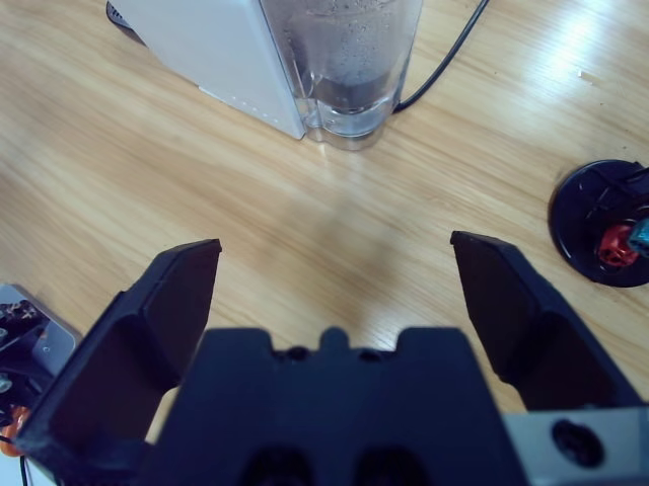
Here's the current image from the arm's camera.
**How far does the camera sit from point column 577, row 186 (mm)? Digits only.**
255

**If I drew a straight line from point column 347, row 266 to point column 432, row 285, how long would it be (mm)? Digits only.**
77

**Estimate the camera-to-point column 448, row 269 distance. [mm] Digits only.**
266

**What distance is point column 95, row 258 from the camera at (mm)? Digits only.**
297

